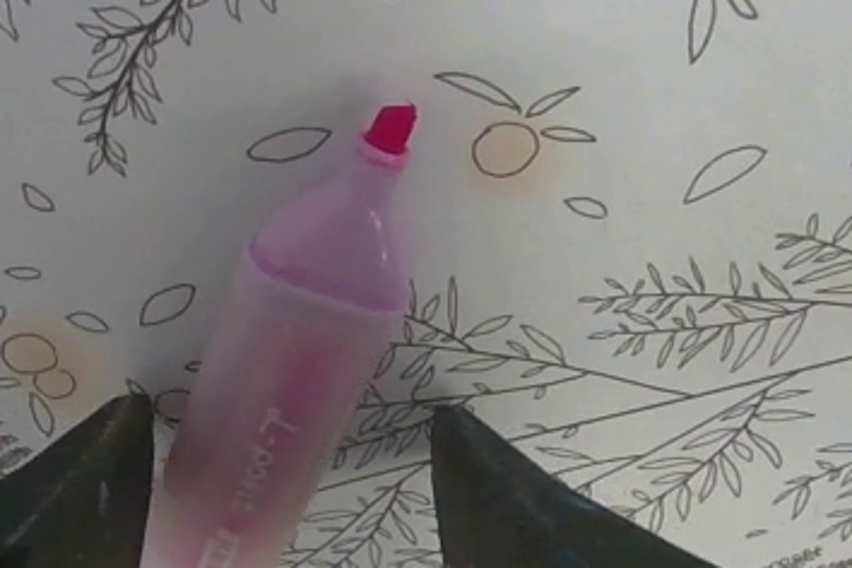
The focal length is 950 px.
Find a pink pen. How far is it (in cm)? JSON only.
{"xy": [321, 285], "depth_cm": 12.0}
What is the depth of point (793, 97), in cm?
11.8
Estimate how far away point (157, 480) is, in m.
0.151
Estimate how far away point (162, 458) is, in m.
0.157
